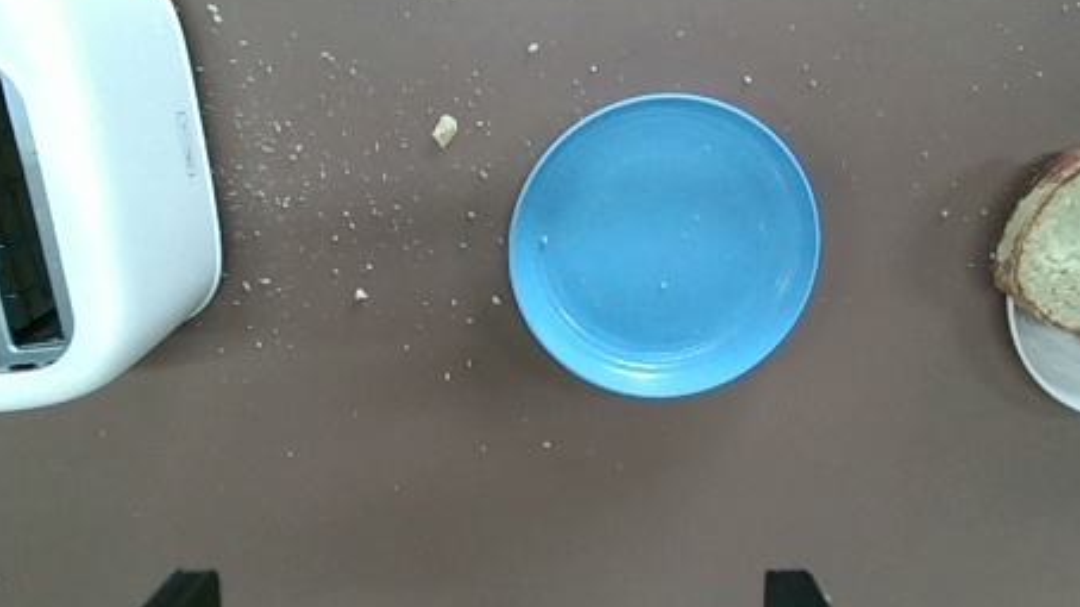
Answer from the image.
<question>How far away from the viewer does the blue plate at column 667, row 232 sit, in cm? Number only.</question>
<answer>59.7</answer>
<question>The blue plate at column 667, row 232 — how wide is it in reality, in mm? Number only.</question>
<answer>196</answer>
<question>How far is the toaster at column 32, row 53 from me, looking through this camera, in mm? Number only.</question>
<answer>406</answer>
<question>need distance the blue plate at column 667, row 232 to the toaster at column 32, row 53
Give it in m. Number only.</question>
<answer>0.368</answer>
